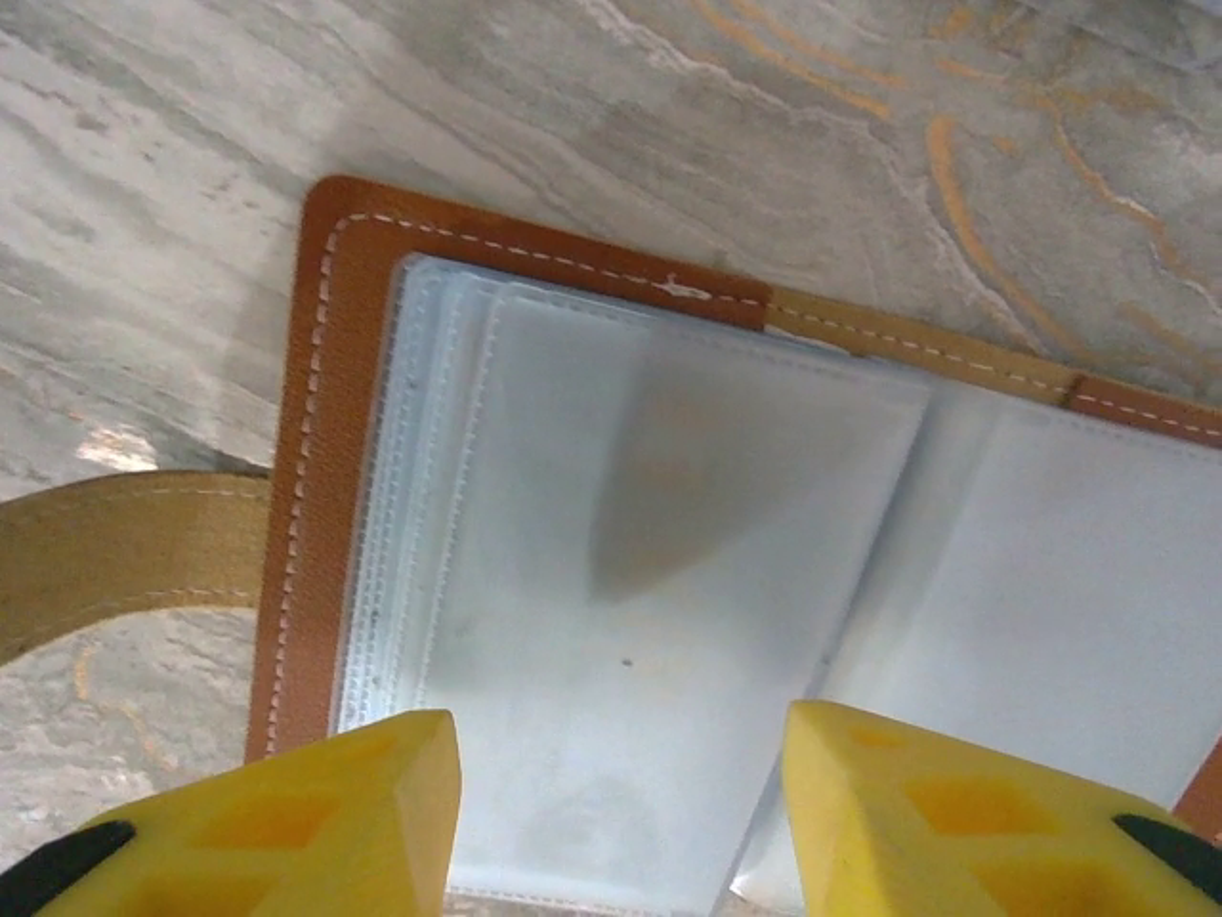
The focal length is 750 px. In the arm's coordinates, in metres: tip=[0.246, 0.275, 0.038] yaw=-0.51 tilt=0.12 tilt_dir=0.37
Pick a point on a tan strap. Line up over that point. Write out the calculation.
Tan strap: at (115, 558)
Spot straight below the gripper: (614, 681)
Offset right in the image: about -0.066 m
Offset up in the image: about 0.020 m
Image right, in the arm's axes = (cos(yaw), sin(yaw)) = (cos(-0.51), sin(-0.51)) = (0.873, -0.488)
Image up, in the arm's axes = (-sin(yaw), cos(yaw)) = (0.488, 0.873)
Move = offset right * image right + offset up * image up = -0.066 * (0.873, -0.488) + 0.020 * (0.488, 0.873) = (-0.048, 0.050) m
Target = tip + move = (0.246, 0.275) + (-0.048, 0.050) = (0.198, 0.325) m
Distance to move = sqrt((-0.048)^2 + 0.050^2) = 0.069 m
Lined up to begin with (within 0.02 m)? 0.069 >= 0.02, so no
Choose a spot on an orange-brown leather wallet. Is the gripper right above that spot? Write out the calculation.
Orange-brown leather wallet: at (325, 440)
Spot straight below the gripper: (614, 681)
Offset right in the image: about -0.036 m
Offset up in the image: about 0.036 m
Image right, in the arm's axes = (cos(yaw), sin(yaw)) = (cos(-0.51), sin(-0.51)) = (0.873, -0.488)
Image up, in the arm's axes = (-sin(yaw), cos(yaw)) = (0.488, 0.873)
Move = offset right * image right + offset up * image up = -0.036 * (0.873, -0.488) + 0.036 * (0.488, 0.873) = (-0.014, 0.049) m
Target = tip + move = (0.246, 0.275) + (-0.014, 0.049) = (0.232, 0.324) m
Distance to move = sqrt((-0.014)^2 + 0.049^2) = 0.051 m
Lined up (within 0.02 m)? 0.051 >= 0.02, so no
